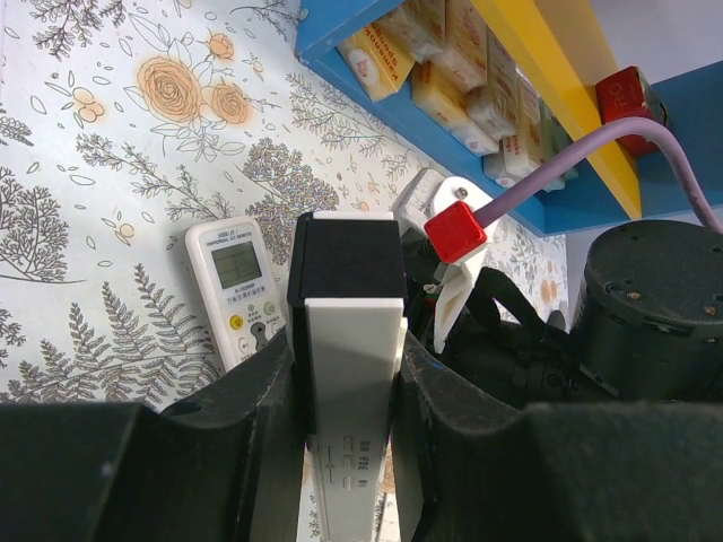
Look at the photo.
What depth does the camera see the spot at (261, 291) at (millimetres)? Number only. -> 268
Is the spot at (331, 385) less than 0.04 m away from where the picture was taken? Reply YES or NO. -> NO
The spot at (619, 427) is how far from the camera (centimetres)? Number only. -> 3.3
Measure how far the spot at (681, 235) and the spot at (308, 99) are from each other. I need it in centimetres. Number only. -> 27.3
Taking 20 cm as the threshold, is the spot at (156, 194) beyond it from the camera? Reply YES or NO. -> YES
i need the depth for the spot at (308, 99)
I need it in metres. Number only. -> 0.351
